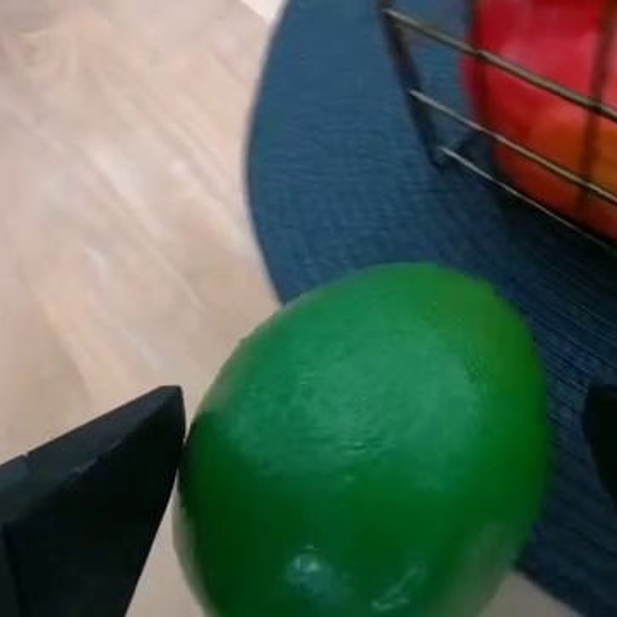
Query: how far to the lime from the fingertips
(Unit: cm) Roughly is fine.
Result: 3cm
